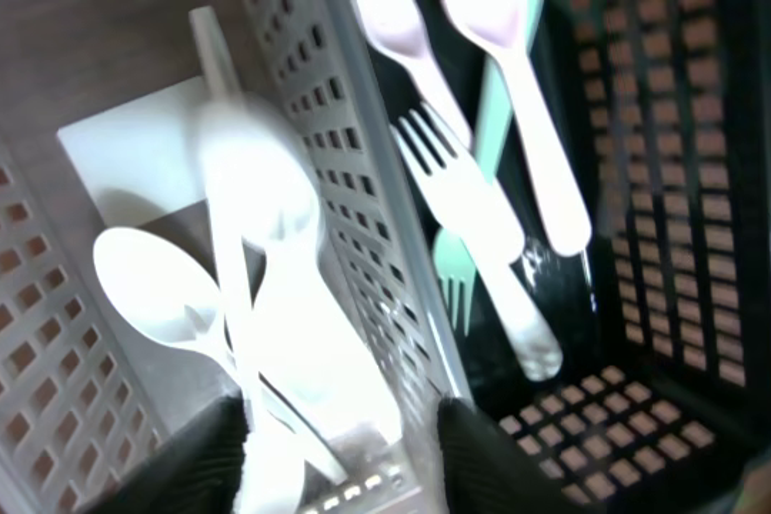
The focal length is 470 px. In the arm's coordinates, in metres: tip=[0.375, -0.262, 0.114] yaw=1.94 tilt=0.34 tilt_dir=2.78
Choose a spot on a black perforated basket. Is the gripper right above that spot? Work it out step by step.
Black perforated basket: at (676, 214)
Going straight down, the gripper lands at: (276, 290)
Offset right in the picture ≈ 0.156 m
Offset up in the picture ≈ 0.034 m
Picture right, in the arm's axes = (cos(yaw), sin(yaw)) = (cos(1.94), sin(1.94)) = (-0.361, 0.933)
Picture up, in the arm's axes = (-sin(yaw), cos(yaw)) = (-0.933, -0.361)
Move = offset right × picture right + offset up × picture up = 0.156 × (-0.361, 0.933) + 0.034 × (-0.933, -0.361) = (-0.088, 0.133) m
Target = tip + move = (0.375, -0.262) + (-0.088, 0.133) = (0.287, -0.129) m
Distance to move = √((-0.088)² + 0.133²) = 0.159 m
Lined up (within 0.02 m)? 0.159 ≥ 0.02, so no
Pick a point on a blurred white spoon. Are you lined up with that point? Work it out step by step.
Blurred white spoon: at (259, 186)
Going straight down, the gripper lands at: (276, 290)
Offset right in the picture ≈ -0.008 m
Offset up in the picture ≈ 0.044 m
Picture right, in the arm's axes = (cos(yaw), sin(yaw)) = (cos(1.94), sin(1.94)) = (-0.361, 0.933)
Picture up, in the arm's axes = (-sin(yaw), cos(yaw)) = (-0.933, -0.361)
Move = offset right × picture right + offset up × picture up = -0.008 × (-0.361, 0.933) + 0.044 × (-0.933, -0.361) = (-0.038, -0.023) m
Target = tip + move = (0.375, -0.262) + (-0.038, -0.023) = (0.337, -0.285) m
Distance to move = √((-0.038)² + (-0.023)²) = 0.044 m
Lined up (within 0.02 m)? 0.044 ≥ 0.02, so no
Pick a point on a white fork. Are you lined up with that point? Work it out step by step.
White fork: at (483, 227)
Going straight down, the gripper lands at: (276, 290)
Offset right in the picture ≈ 0.090 m
Offset up in the picture ≈ 0.026 m
Picture right, in the arm's axes = (cos(yaw), sin(yaw)) = (cos(1.94), sin(1.94)) = (-0.361, 0.933)
Picture up, in the arm's axes = (-sin(yaw), cos(yaw)) = (-0.933, -0.361)
Move = offset right × picture right + offset up × picture up = 0.090 × (-0.361, 0.933) + 0.026 × (-0.933, -0.361) = (-0.057, 0.075) m
Target = tip + move = (0.375, -0.262) + (-0.057, 0.075) = (0.318, -0.187) m
Distance to move = √((-0.057)² + 0.075²) = 0.094 m
Lined up (within 0.02 m)? 0.094 ≥ 0.02, so no
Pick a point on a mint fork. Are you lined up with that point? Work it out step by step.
Mint fork: at (451, 264)
Going straight down, the gripper lands at: (276, 290)
Offset right in the picture ≈ 0.076 m
Offset up in the picture ≈ 0.009 m
Picture right, in the arm's axes = (cos(yaw), sin(yaw)) = (cos(1.94), sin(1.94)) = (-0.361, 0.933)
Picture up, in the arm's axes = (-sin(yaw), cos(yaw)) = (-0.933, -0.361)
Move = offset right × picture right + offset up × picture up = 0.076 × (-0.361, 0.933) + 0.009 × (-0.933, -0.361) = (-0.036, 0.068) m
Target = tip + move = (0.375, -0.262) + (-0.036, 0.068) = (0.339, -0.194) m
Distance to move = √((-0.036)² + 0.068²) = 0.077 m
Lined up (within 0.02 m)? 0.077 ≥ 0.02, so no
